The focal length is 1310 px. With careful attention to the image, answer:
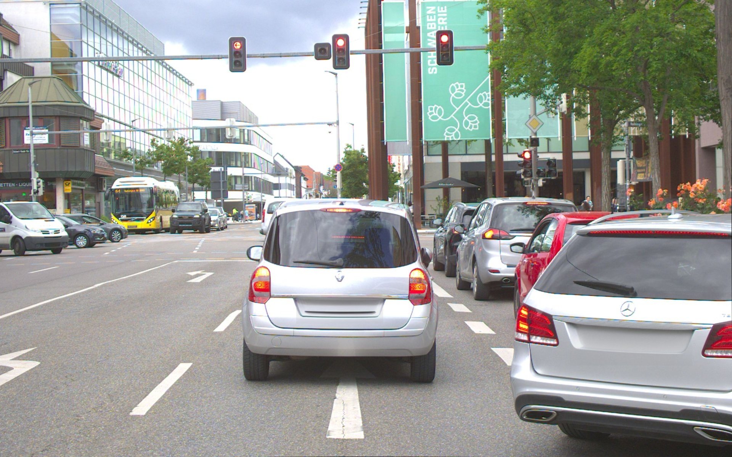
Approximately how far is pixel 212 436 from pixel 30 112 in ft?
231

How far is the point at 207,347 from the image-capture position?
13.5 meters

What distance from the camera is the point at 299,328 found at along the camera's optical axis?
35.1 ft

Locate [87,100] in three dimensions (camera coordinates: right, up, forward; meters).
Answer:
(-16.25, 7.21, 76.93)

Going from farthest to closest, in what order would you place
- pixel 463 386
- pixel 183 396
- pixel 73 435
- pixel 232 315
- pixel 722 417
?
pixel 232 315 → pixel 463 386 → pixel 183 396 → pixel 73 435 → pixel 722 417

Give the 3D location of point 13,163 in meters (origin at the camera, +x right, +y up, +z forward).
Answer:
(-20.45, 3.53, 76.21)

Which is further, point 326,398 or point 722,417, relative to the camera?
point 326,398

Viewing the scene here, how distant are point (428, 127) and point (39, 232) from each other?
27.6 metres

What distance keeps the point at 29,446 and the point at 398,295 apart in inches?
139

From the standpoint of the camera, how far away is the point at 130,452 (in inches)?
313

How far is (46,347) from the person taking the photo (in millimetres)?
13505

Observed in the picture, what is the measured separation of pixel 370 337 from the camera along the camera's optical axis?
10.7 m

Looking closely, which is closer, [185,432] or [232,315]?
[185,432]

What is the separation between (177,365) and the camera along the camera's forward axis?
40.0 feet

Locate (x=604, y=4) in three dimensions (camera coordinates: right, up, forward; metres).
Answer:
(5.00, 4.53, 27.14)

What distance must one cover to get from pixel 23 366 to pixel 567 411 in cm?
644

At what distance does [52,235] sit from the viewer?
46246 mm

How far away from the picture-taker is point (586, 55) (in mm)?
27306

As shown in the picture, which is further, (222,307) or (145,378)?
(222,307)

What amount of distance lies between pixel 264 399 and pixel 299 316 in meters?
0.79

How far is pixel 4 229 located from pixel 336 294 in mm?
38371

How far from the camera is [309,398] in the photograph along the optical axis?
10.3 metres

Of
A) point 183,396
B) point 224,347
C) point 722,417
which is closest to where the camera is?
point 722,417
